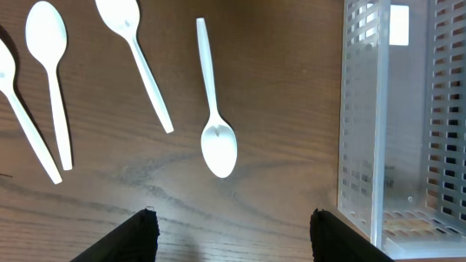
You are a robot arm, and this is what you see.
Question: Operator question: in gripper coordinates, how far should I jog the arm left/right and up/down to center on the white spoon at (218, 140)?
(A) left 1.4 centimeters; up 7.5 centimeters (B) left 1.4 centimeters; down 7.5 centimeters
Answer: B

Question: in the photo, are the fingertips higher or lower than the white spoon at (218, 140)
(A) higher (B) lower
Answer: B

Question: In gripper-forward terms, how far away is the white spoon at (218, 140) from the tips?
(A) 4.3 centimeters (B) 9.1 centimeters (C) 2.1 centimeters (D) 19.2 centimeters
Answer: D

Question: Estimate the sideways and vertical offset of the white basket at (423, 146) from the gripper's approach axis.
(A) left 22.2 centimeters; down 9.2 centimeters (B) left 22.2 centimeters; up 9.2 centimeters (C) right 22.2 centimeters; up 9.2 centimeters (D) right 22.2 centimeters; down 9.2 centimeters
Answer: D

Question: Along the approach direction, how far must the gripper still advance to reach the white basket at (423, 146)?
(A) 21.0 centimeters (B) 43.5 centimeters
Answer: A

